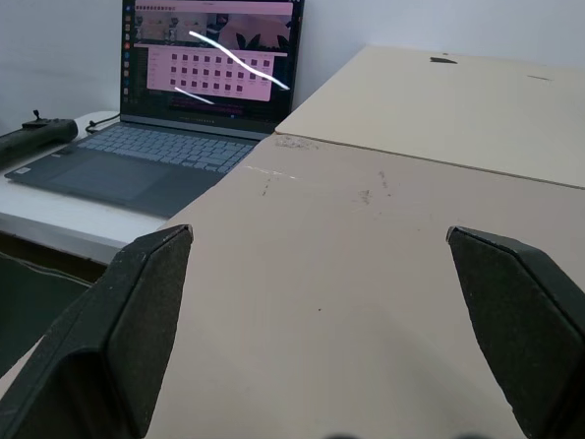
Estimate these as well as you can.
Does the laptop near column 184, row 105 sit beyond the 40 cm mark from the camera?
Yes
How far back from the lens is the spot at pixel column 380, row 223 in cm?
Approximately 20.1 cm
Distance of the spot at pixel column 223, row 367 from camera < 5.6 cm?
No
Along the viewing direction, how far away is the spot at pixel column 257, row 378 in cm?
Approximately 11.9 cm
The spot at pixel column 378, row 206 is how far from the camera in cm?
Approximately 21.6 cm
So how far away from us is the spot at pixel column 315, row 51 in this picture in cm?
Approximately 62.0 cm
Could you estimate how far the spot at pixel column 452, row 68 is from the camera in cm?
Approximately 50.9 cm
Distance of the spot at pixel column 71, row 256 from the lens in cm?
Approximately 45.1 cm
